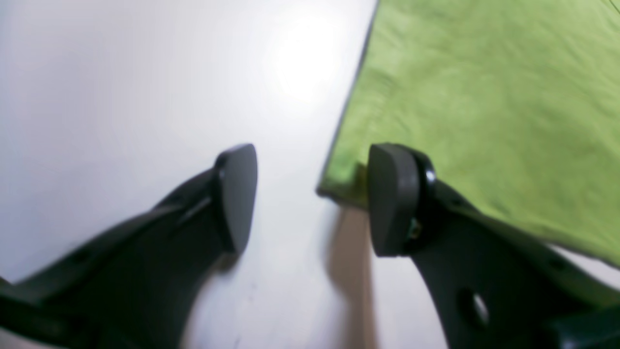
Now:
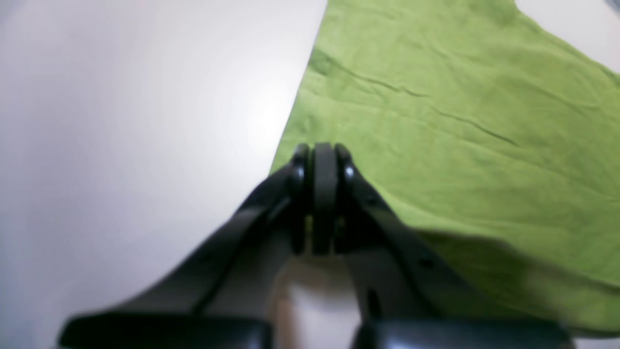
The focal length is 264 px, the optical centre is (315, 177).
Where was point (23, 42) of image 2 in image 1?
out of view
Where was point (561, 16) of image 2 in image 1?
out of view
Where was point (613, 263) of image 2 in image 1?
out of view
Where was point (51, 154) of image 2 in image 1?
out of view
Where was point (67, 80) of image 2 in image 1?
out of view
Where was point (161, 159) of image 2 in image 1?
out of view
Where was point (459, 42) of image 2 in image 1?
out of view
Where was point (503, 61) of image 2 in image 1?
out of view
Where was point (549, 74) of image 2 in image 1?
out of view
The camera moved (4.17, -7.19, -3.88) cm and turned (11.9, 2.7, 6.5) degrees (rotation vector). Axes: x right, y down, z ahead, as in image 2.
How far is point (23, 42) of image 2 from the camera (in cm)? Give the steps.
Match in image 1: out of view, so can't triangulate
Estimated depth ≈ 18.2 cm
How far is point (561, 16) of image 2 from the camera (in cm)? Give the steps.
Match in image 1: out of view, so can't triangulate
Estimated depth ≈ 29.9 cm
